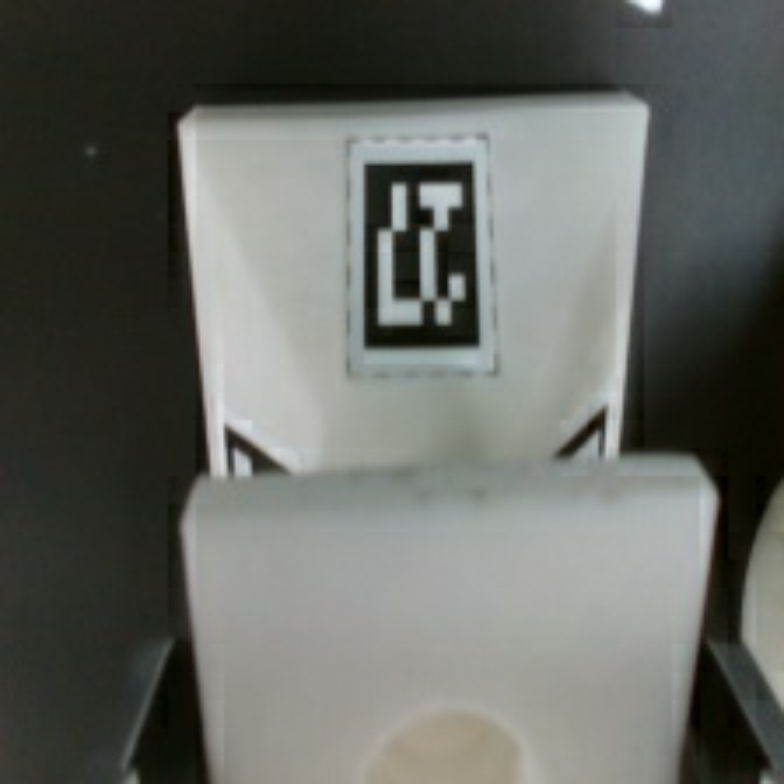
From the lens, the square tag at x=421, y=278 is about 9.5 centimeters away.
To grasp the square tag at x=421, y=278, the gripper must open about 2.4 centimeters.
